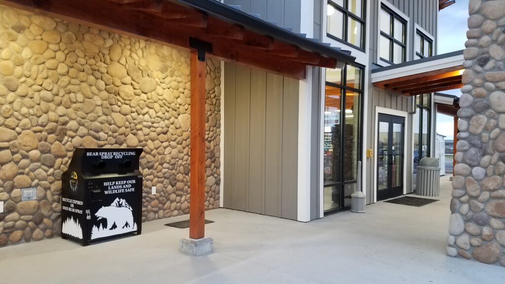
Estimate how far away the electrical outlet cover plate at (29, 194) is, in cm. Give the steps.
Endpoints: (21, 194), (36, 194)
Real span ≈ 19.5 cm
Span in pixels = 36 − 21 = 15 px
Focal length ≈ 360 px
Distance from the camera = focal length × real span / span in pixels = 360 × 19.5 / 15 = 468.0 cm
